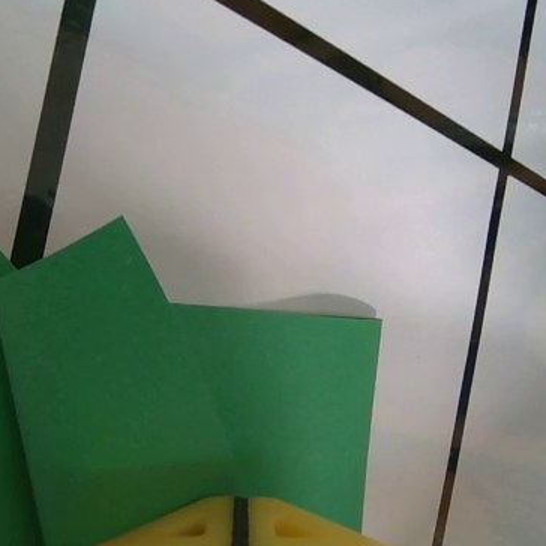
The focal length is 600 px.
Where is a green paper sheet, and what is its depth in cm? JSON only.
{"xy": [132, 398], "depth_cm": 8.0}
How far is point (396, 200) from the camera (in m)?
0.113
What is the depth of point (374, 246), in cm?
11.1
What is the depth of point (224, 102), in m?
0.089
